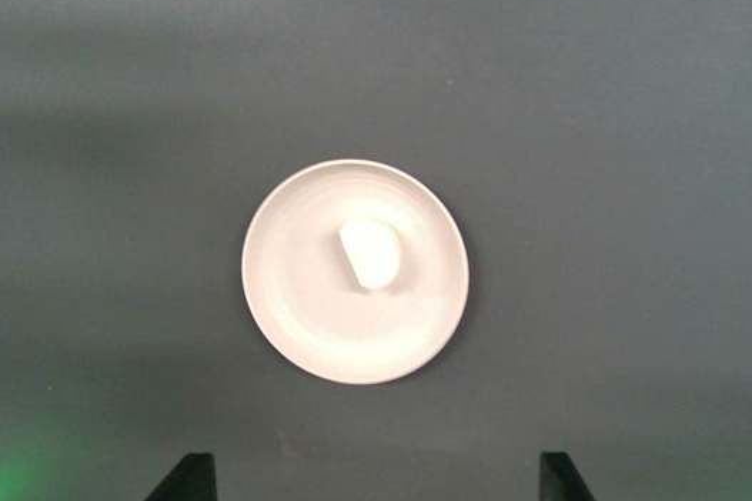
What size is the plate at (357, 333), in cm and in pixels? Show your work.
Physical size: about 20.0 cm
Opposite edges: (243, 271), (468, 271)
Apparent size = 468 - 243 = 225 px
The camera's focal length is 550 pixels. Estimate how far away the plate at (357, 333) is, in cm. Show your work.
Distance = focal length * physical size / apparent size = 550 * 20.0 / 225 = 48.9 cm
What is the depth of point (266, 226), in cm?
48.6
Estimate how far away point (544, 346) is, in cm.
50.6
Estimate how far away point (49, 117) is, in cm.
49.3
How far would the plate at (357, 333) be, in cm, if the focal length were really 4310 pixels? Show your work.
Distance = focal length * physical size / apparent size = 4310 * 20.0 / 225 = 383.1 cm
